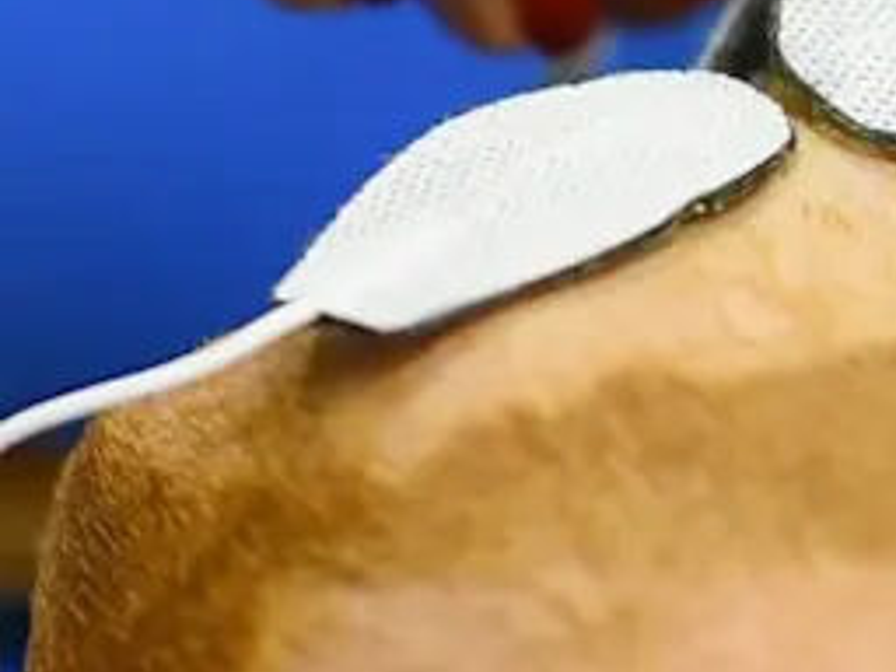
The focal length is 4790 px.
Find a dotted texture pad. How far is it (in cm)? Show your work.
Pixel: (537, 194)
Edge pixels: (278, 292), (771, 103)
Apparent size = √((771 - 278)² + (292 - 103)²) = 528 px
True size ≈ 4.6 cm
Distance from the camera = focal length · true size / apparent size = 4790 · 4.6 / 528 = 41.7 cm
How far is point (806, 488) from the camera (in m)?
0.387
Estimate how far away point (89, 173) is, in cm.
61.2
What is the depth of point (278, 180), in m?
0.614
